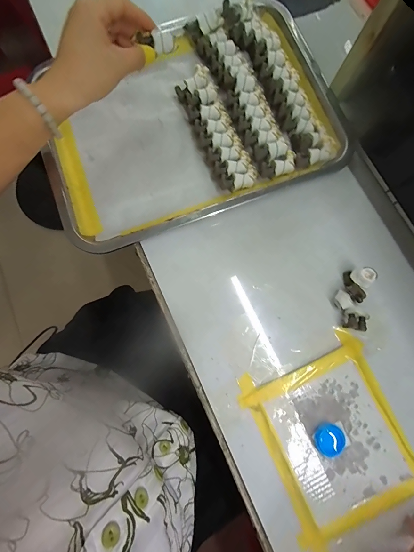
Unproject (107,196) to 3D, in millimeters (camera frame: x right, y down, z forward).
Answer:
(-118, -96, 304)

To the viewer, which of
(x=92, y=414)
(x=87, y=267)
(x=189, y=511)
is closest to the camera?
(x=92, y=414)

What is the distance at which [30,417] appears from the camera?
7.48 inches

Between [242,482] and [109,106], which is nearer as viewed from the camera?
[242,482]

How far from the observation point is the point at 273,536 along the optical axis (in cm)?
27.1

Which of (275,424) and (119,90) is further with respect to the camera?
(119,90)

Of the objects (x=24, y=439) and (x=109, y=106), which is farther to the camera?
(x=109, y=106)

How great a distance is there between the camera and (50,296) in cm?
110.7

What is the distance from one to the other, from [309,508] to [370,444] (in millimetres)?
88

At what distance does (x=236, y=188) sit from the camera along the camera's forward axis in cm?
29.9

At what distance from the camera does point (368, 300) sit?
30.0 cm

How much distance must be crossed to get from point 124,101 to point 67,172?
11.8 centimetres

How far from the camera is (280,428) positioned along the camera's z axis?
282 millimetres

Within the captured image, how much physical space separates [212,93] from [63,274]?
102.8 cm

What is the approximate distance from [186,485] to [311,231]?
32.9cm

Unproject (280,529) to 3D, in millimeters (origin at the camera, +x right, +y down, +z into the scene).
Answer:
(71, 246, 271)

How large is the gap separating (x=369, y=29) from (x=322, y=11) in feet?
0.593

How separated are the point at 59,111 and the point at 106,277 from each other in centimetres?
93.8

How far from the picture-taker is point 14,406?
0.615 ft

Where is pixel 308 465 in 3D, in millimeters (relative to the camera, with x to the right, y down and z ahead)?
(101, 189, 278)

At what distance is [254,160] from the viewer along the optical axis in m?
0.316

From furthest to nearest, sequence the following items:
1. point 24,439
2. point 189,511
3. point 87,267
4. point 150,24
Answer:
point 87,267, point 189,511, point 150,24, point 24,439

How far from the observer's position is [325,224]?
319 mm
